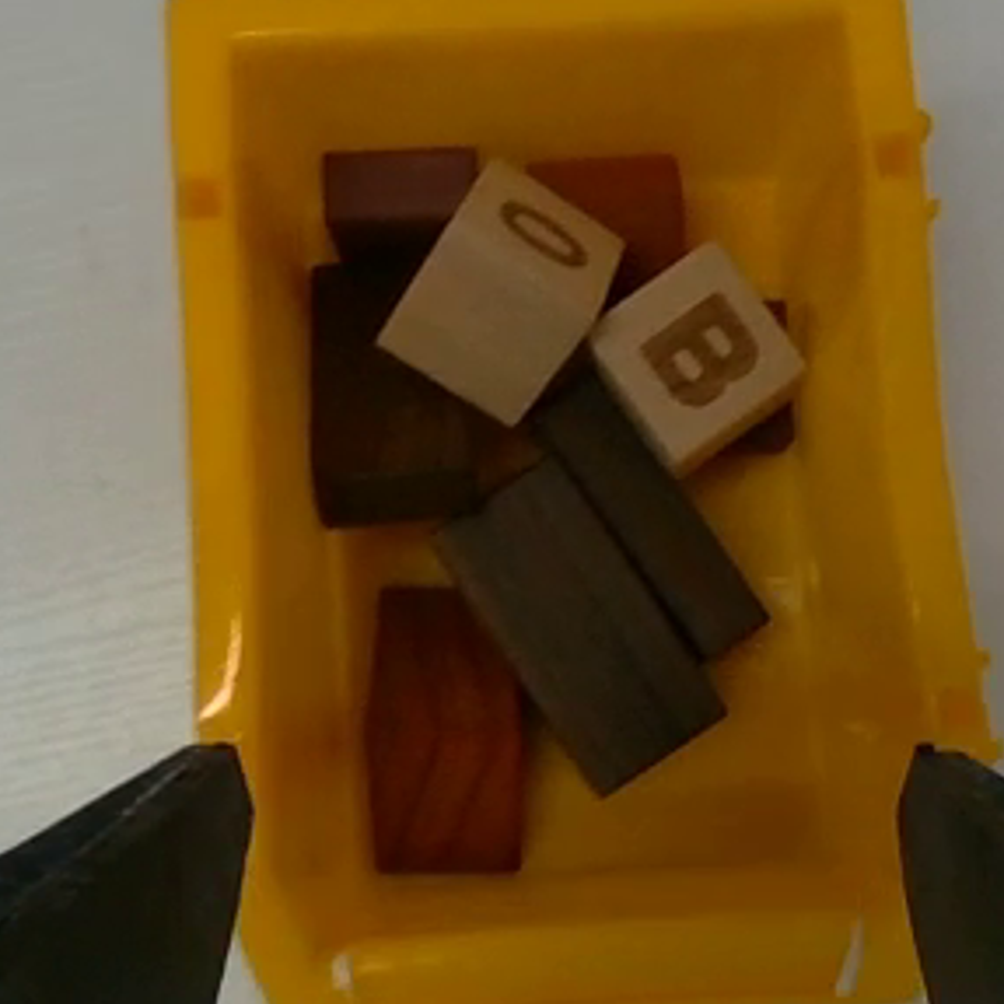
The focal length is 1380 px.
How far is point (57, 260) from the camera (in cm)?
28.8
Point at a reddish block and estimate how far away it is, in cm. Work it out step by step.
Pixel: (449, 750)
Opposite edges: (365, 731), (526, 731)
Size in pixels = 526 - 365 = 161 px
Actual size ≈ 3.1 cm
Distance = focal length · actual size / size in pixels = 1380 · 3.1 / 161 = 26.6 cm
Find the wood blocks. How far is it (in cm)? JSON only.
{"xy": [543, 505], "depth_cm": 25.4}
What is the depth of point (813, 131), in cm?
24.0
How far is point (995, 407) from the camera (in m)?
0.291
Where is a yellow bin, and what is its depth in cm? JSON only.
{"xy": [236, 453], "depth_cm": 21.3}
